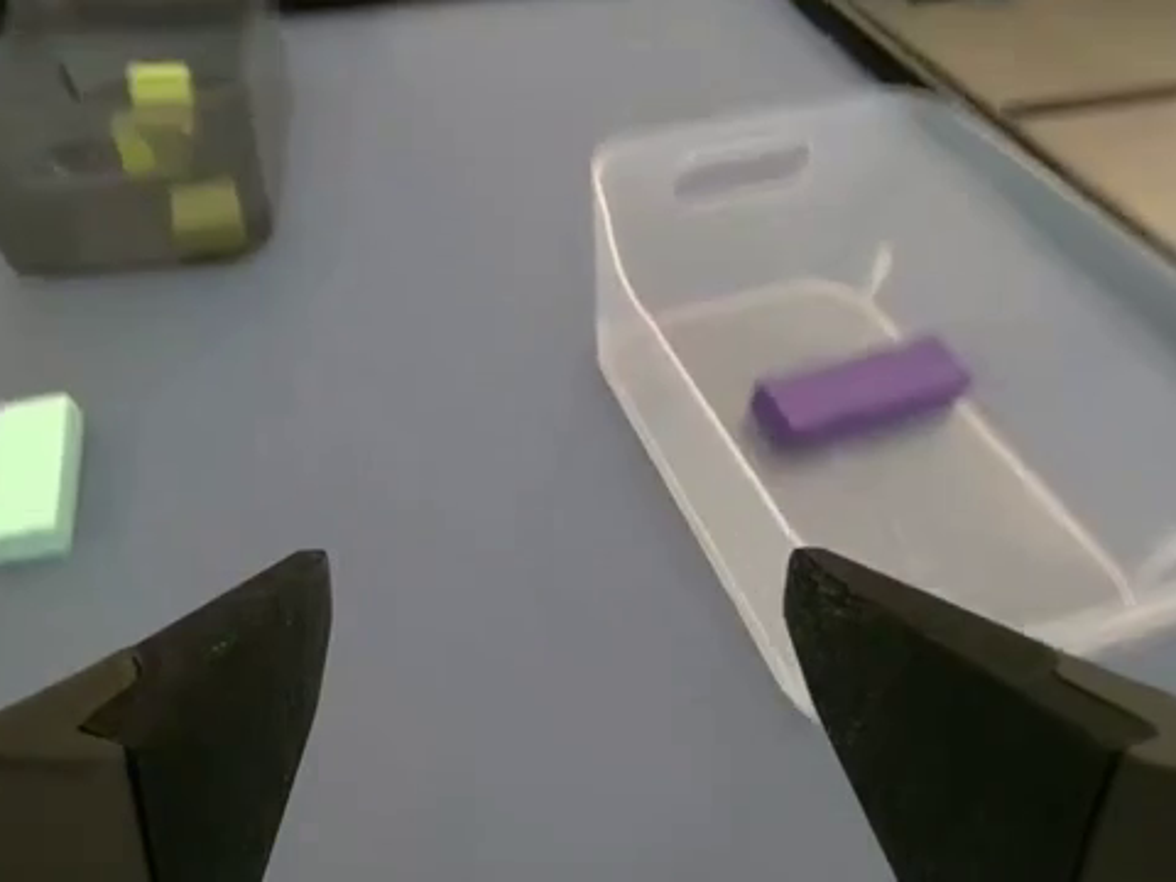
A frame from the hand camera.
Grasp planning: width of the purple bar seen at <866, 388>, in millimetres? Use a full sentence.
The purple bar seen at <866, 388> has a width of 28 mm.
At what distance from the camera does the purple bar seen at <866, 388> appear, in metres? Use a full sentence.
Seen from the camera, the purple bar seen at <866, 388> lies at a depth of 0.277 m.
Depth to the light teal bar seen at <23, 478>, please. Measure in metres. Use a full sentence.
The range from the camera to the light teal bar seen at <23, 478> is 0.263 m.
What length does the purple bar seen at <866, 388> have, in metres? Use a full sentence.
Tip to tip, the purple bar seen at <866, 388> measures about 0.078 m.
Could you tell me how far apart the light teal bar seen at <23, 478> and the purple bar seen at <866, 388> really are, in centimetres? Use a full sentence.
Between the light teal bar seen at <23, 478> and the purple bar seen at <866, 388>, the distance is 29.0 cm.
